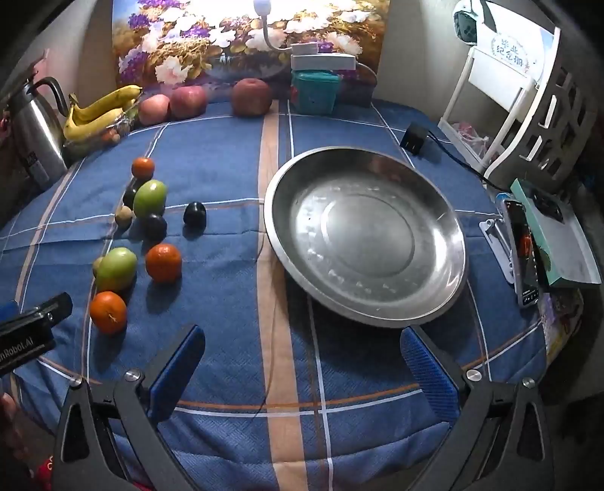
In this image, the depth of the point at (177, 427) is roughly 0.14 m.
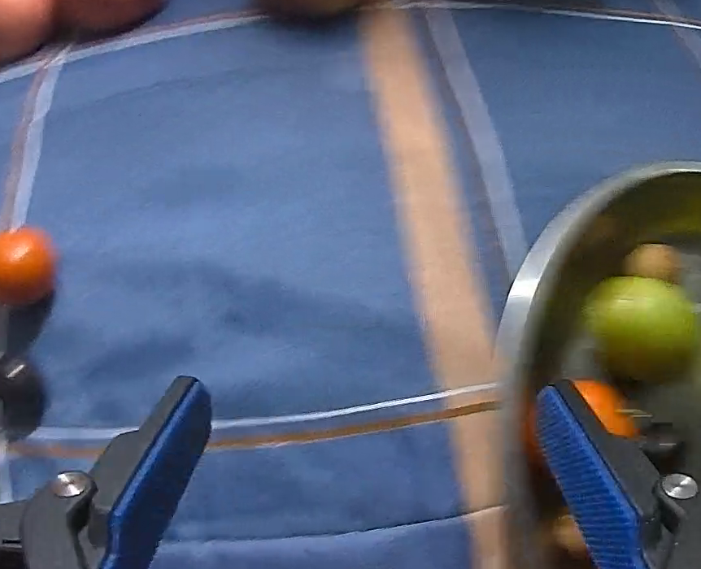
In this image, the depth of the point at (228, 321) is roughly 0.19 m.
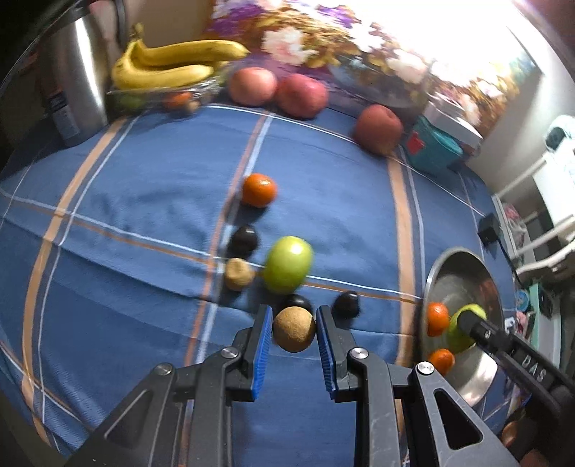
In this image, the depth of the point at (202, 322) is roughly 0.17 m.
